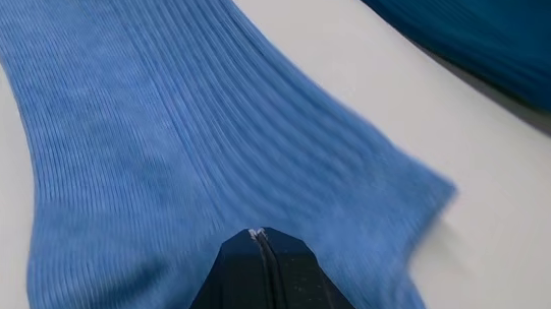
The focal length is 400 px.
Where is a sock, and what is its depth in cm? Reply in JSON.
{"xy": [176, 133], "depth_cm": 11.8}
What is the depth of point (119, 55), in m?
0.132
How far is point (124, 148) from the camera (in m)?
0.112
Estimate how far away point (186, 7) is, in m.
0.141
